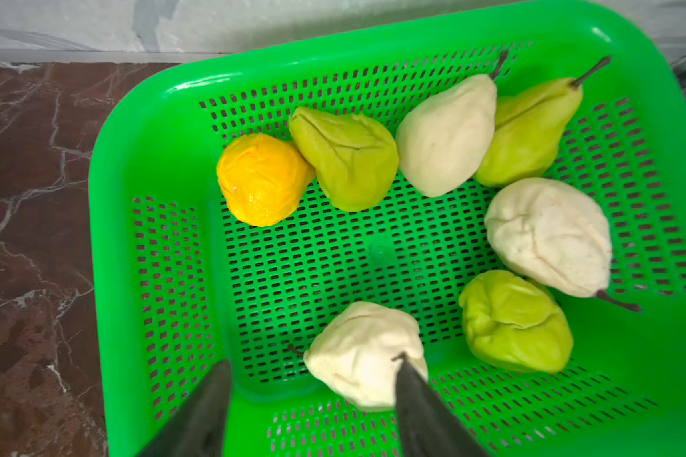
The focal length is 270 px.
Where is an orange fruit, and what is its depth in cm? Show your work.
Location: (264, 172)
Edges: (221, 157), (299, 202)
Apparent span = √((299 - 221)² + (202 - 157)²) = 90 px
True span ≈ 6.6 cm
Depth = focal length × true span / apparent span = 270 × 6.6 / 90 = 19.8 cm
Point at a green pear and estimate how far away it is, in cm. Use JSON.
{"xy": [534, 115], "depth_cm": 19.6}
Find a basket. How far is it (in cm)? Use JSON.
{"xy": [211, 287], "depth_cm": 23.2}
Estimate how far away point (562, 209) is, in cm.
19.4
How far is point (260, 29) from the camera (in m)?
0.274
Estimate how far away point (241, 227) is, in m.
0.252
